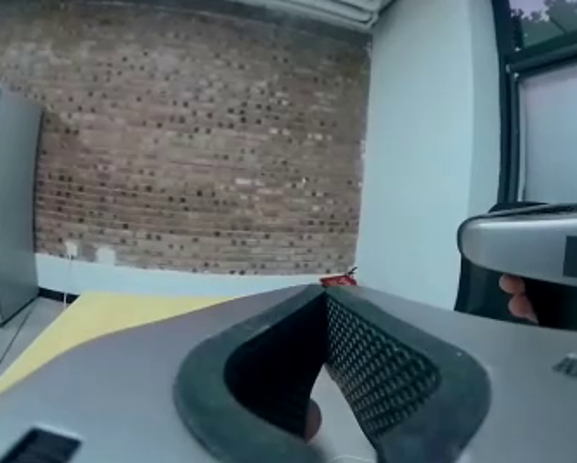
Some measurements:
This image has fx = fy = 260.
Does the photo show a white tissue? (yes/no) No
